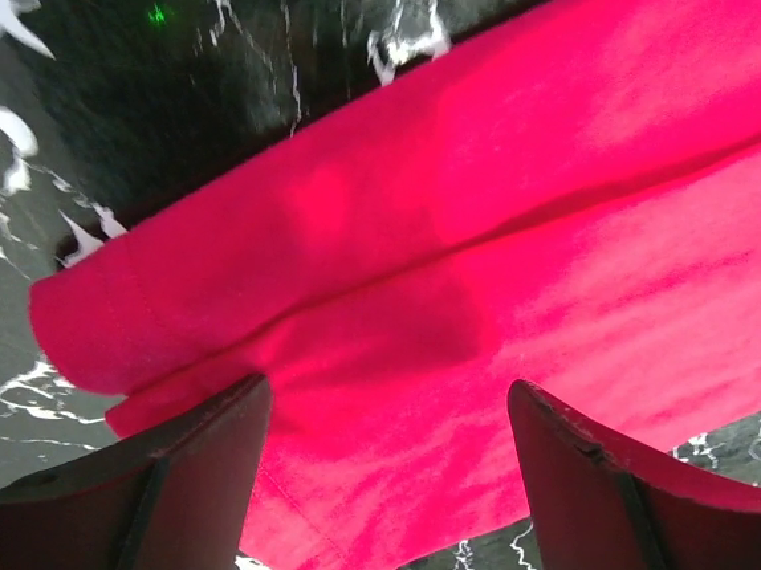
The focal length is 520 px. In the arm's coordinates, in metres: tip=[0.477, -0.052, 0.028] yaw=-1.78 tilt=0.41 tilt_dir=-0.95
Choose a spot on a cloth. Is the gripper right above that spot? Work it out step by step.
Cloth: pixel (570, 208)
Where the gripper would land: (387, 389)
Gap right in the image ~ 0.053 m
Gap up in the image ~ 0.048 m
Image right, in the arm's axes = (cos(yaw), sin(yaw)) = (cos(-1.78), sin(-1.78)) = (-0.208, -0.978)
Image up, in the arm's axes = (-sin(yaw), cos(yaw)) = (0.978, -0.208)
Move = gap right * image right + gap up * image up = 0.053 * (-0.208, -0.978) + 0.048 * (0.978, -0.208) = (0.036, -0.062) m
New position = tip + move = (0.477, -0.052) + (0.036, -0.062) = (0.513, -0.114) m
Distance to move = sqrt(0.036**2 + (-0.062)**2) = 0.072 m
Lined up (within 0.02 m)? 0.072 >= 0.02, so no
